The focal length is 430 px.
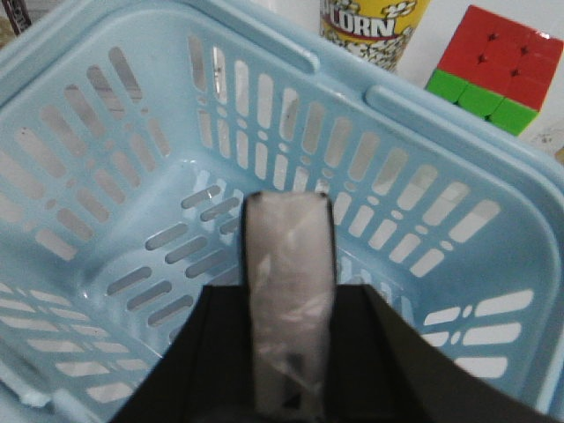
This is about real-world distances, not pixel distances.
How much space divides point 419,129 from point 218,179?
0.215 meters

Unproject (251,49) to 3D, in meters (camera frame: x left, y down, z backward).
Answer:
(0.017, -0.091, -0.261)

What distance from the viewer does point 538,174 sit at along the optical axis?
8.46 inches

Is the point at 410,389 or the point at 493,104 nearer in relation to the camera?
the point at 410,389

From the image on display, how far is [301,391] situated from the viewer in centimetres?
9.1

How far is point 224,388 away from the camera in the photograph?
79mm

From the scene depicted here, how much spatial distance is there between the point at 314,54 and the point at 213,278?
204 millimetres

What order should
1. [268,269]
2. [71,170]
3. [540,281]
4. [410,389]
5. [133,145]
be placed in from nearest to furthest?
[410,389] → [268,269] → [540,281] → [71,170] → [133,145]

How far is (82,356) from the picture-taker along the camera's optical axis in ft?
0.768

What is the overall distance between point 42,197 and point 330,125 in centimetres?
19.3

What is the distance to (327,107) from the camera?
26.1cm

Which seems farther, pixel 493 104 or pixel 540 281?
pixel 493 104

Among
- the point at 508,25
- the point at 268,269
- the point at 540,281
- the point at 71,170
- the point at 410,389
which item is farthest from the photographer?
the point at 508,25

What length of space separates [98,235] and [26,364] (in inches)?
7.36

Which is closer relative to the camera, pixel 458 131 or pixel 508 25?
pixel 458 131

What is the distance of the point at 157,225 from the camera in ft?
1.254

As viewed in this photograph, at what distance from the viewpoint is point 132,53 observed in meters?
0.284

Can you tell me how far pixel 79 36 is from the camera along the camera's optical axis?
251 millimetres

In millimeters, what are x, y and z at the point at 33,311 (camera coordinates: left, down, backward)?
(141, 63, -251)

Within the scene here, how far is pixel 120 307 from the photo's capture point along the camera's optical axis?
34.9cm

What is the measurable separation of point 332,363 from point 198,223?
0.308 metres

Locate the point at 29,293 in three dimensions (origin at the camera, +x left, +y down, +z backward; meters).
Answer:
(0.155, 0.057, -0.272)

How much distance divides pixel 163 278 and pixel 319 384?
291 millimetres
